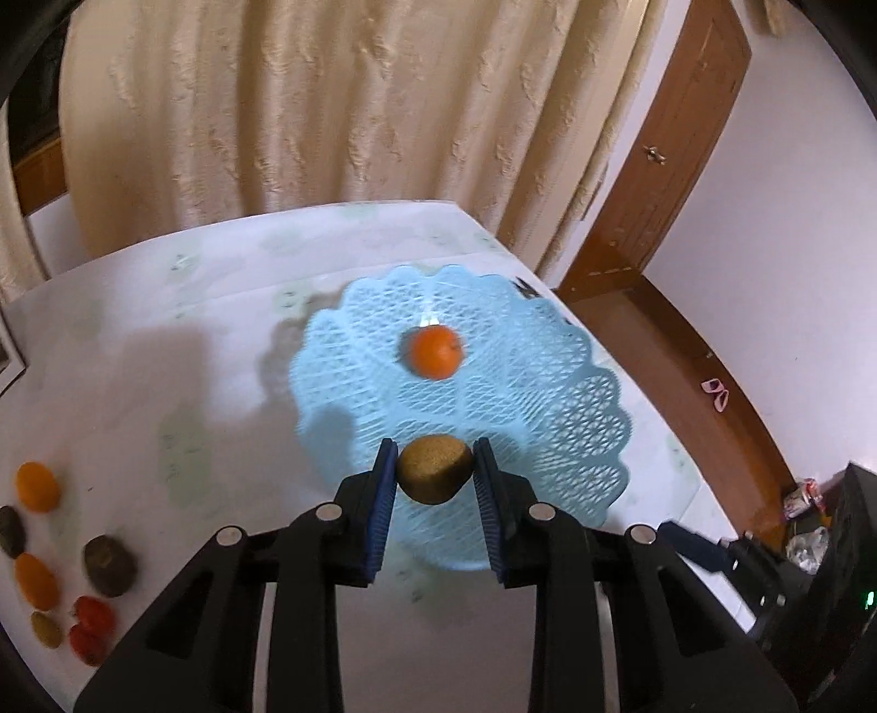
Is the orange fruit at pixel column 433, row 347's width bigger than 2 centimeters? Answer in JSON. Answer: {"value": true}
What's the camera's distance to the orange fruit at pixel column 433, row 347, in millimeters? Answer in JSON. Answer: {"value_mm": 229}
